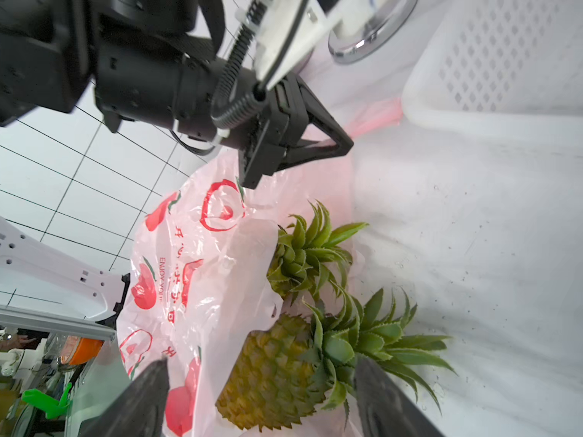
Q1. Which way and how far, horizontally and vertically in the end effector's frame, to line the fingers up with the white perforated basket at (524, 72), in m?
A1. The in-plane displacement from the gripper axis to the white perforated basket at (524, 72) amounts to 0.25 m right and 0.10 m up.

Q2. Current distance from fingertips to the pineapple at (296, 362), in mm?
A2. The separation between the fingertips and the pineapple at (296, 362) measures 129 mm.

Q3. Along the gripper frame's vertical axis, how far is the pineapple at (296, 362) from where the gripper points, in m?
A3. The up/down offset of the pineapple at (296, 362) from the tool axis, in the gripper's frame, is 0.10 m down.

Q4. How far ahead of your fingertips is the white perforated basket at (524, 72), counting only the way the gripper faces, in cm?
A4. In the gripper's forward direction, the gap from the tips to the white perforated basket at (524, 72) measures 22 cm.

